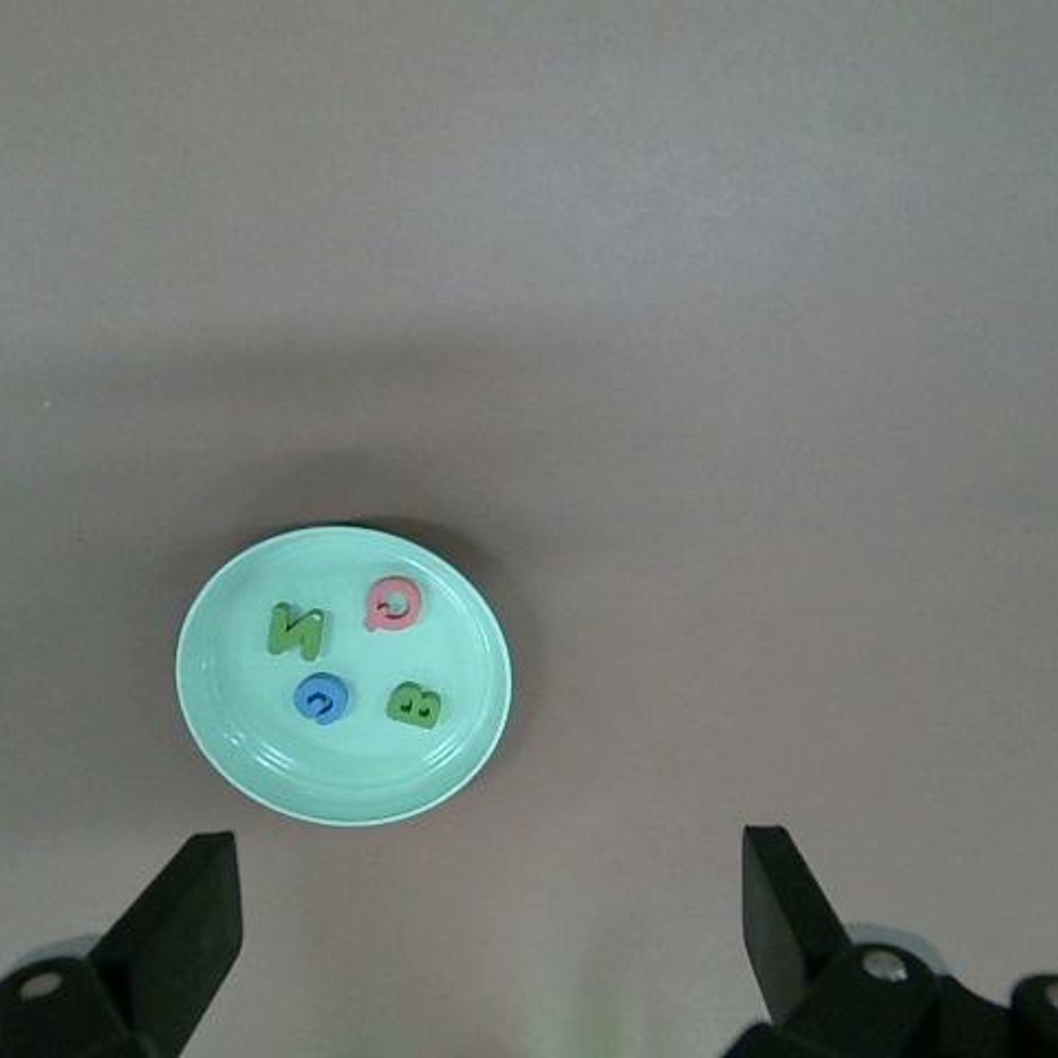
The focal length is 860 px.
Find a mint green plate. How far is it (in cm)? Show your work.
Position in the image: (358, 770)
Opposite edges: (177, 676), (510, 676)
Apparent size = 510 - 177 = 333 px
Physical size: about 19.6 cm
Depth = focal length * physical size / apparent size = 860 * 19.6 / 333 = 50.6 cm
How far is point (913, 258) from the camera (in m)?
0.471
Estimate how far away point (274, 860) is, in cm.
57.2
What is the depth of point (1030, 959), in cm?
62.2
